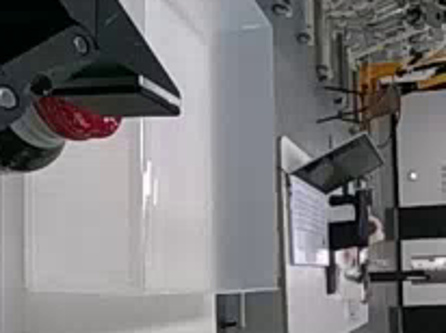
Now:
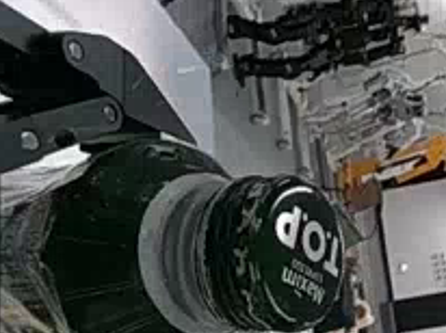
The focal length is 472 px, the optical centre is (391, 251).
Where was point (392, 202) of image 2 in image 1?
[410, 107]
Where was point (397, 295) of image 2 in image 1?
[403, 202]
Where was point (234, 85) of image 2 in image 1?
out of view
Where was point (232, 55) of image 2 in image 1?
out of view
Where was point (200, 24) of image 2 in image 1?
out of view
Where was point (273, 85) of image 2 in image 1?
out of view
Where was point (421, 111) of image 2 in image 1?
out of view
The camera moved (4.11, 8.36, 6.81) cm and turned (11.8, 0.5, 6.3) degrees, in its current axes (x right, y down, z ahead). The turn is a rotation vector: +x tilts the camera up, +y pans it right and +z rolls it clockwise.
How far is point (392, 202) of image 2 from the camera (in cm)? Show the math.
Match in image 1: (410, 107)
Lens distortion: small
Without the rotation = (410, 107) rotated by (-11.8, -0.5, -6.3) degrees = (395, 207)
Shift in y = 207 − 202 = 5 px, too small to triangulate
Depth by eye ≈ 718.5 cm
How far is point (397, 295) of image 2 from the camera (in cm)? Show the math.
Match in image 1: (403, 202)
Lens distortion: small
Without the rotation = (403, 202) rotated by (-11.8, -0.5, -6.3) degrees = (399, 299)
Shift in y = 299 − 295 = 4 px, too small to triangulate
Depth by eye ≈ 696.1 cm
